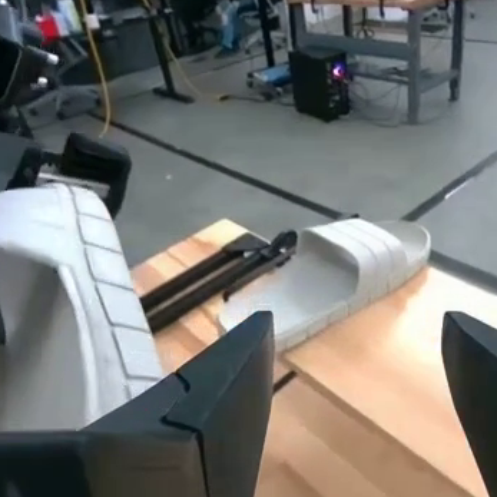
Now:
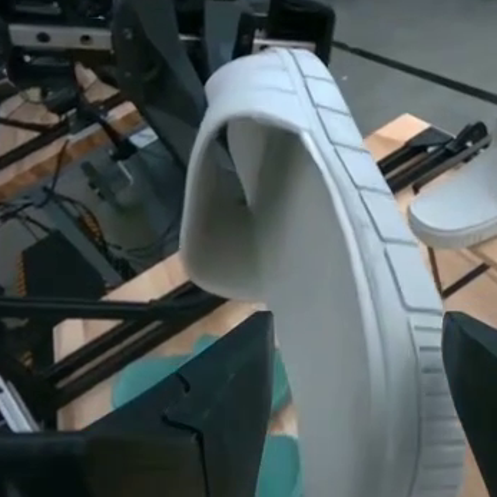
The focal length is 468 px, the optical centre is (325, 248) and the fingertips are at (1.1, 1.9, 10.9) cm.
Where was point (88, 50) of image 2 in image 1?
out of view
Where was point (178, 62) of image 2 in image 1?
out of view
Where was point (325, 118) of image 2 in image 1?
[92, 255]
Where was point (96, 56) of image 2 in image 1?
out of view
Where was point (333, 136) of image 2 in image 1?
[96, 273]
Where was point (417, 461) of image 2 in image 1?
out of view
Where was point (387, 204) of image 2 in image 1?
[141, 340]
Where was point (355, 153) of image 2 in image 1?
[117, 290]
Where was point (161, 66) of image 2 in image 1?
out of view
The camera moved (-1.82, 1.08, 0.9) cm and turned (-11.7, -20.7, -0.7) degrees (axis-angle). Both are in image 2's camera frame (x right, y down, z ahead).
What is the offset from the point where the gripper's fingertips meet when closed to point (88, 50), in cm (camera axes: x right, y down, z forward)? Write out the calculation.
Same point in image 1: out of view, so can't triangulate
Estimated depth ≈ 25.2 cm
Right of the camera ≈ -12.9 cm
Down from the camera ≈ -10.8 cm
Offset = (right, down, depth) - fingertips = (-12.9, -10.8, 25.2) - (1.1, 1.9, 10.9) = (-14.0, -12.7, 14.3) cm
Between the fingers? no
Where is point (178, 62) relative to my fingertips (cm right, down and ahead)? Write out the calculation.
Same point in image 1: out of view, so can't triangulate
Estimated depth ≈ 24.1 cm
Right of the camera = (x - centre x) * depth / focal length = (178 - 325) * 24.1 / 468 = -7.6 cm
Down from the camera = (y - centre y) * depth / focal length = (62 - 248) * 24.1 / 468 = -9.6 cm
Offset = (right, down, depth) - fingertips = (-7.6, -9.6, 24.1) - (1.1, 1.9, 10.9) = (-8.7, -11.5, 13.2) cm
Between the fingers? no
